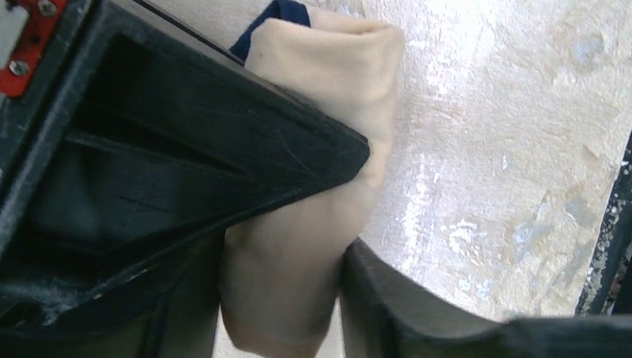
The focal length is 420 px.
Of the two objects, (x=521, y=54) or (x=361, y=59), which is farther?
(x=521, y=54)

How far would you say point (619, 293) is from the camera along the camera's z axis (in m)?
0.168

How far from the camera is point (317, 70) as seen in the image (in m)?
0.111

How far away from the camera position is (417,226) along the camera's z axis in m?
0.157

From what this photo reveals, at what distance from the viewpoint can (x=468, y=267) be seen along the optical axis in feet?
0.535

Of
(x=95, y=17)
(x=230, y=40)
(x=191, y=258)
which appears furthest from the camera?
(x=230, y=40)

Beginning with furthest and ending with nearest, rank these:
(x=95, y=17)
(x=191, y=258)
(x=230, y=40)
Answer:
(x=230, y=40), (x=191, y=258), (x=95, y=17)

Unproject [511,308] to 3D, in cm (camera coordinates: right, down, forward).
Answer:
(7.8, 5.2, 17.0)

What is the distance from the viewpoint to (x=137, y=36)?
2.95 inches

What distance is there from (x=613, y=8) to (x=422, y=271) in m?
0.111

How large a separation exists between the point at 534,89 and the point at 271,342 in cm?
12.0

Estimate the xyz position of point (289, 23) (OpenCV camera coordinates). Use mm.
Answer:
(-7, -42, 111)

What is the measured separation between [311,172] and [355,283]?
0.031m

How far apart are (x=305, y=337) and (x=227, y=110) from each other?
0.237 ft

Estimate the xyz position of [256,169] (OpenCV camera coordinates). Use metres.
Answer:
(-0.015, -0.002, 0.105)

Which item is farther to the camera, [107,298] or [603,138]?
[603,138]

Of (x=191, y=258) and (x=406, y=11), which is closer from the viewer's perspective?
(x=191, y=258)

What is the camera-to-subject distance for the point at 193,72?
0.085m

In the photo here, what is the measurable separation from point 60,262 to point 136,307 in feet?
0.099

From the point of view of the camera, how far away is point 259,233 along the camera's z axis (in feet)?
0.380

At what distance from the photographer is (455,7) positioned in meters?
0.134

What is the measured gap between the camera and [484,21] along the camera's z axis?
0.447 ft
